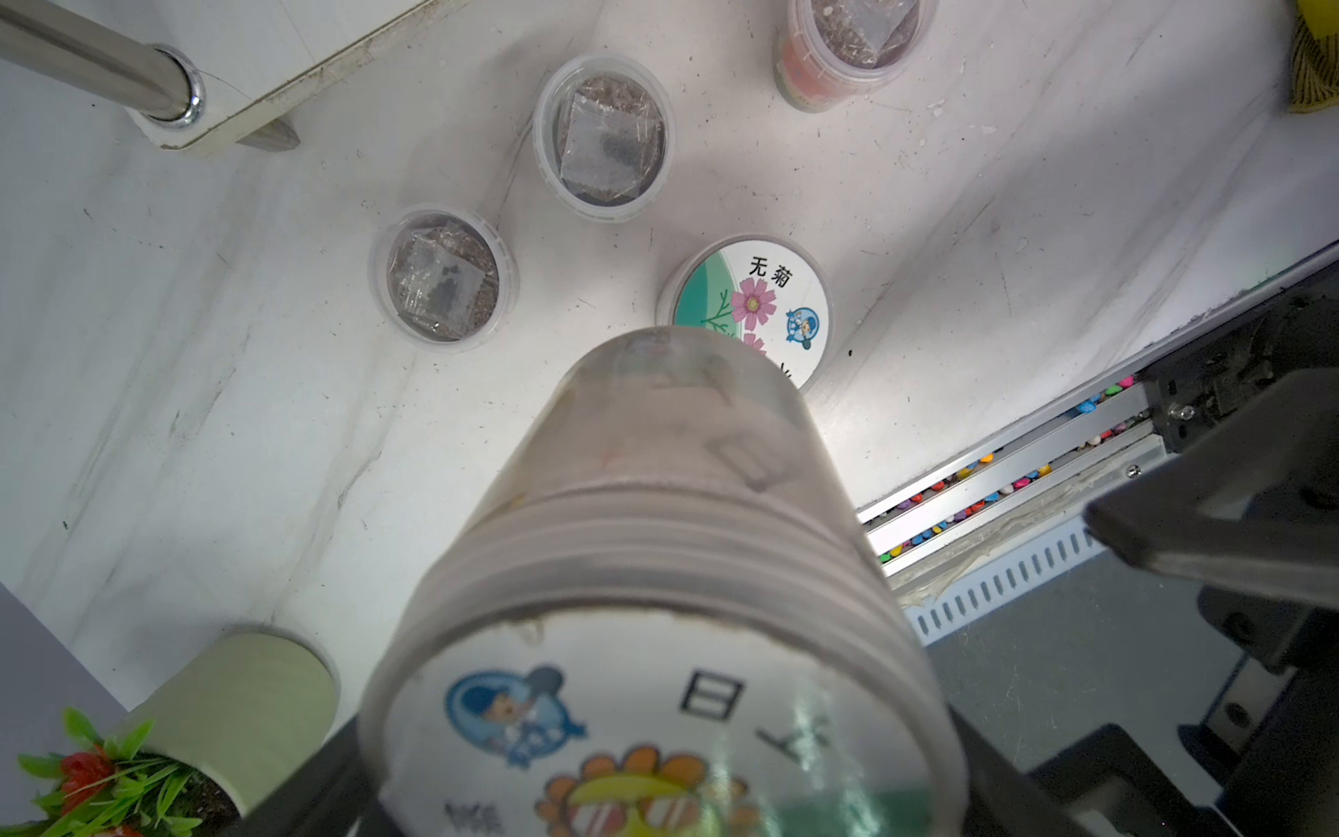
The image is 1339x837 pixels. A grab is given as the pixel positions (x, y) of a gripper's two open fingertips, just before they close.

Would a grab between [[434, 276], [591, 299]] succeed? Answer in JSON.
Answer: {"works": false, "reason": "finger_hits_object"}

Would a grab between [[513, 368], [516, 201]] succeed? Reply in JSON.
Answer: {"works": true}

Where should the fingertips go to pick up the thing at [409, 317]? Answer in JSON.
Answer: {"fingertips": [[457, 191], [460, 364]]}

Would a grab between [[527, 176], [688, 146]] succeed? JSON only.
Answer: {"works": true}

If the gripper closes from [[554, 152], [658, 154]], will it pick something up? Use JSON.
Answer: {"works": false, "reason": "too_narrow"}

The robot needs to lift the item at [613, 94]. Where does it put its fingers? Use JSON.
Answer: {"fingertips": [[525, 166], [688, 149]]}

